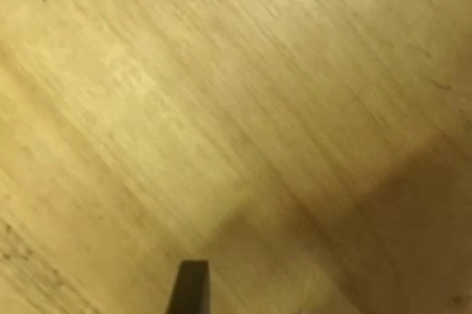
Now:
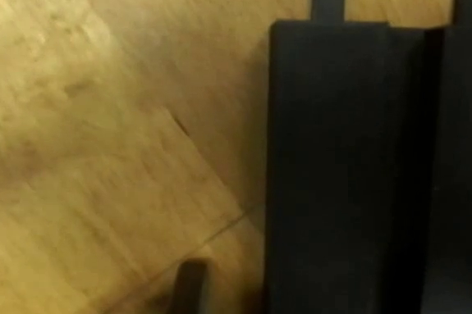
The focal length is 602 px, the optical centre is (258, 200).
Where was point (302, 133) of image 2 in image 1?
out of view
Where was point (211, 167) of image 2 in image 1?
out of view
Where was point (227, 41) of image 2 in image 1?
out of view
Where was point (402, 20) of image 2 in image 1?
out of view
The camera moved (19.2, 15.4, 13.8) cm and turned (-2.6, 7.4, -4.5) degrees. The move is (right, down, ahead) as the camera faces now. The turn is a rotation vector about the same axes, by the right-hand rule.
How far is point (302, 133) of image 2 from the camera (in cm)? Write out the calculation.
In image 1: out of view, so can't triangulate
Depth ≈ 13.8 cm
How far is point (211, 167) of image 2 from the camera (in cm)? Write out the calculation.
In image 1: out of view, so can't triangulate
Depth ≈ 15.3 cm
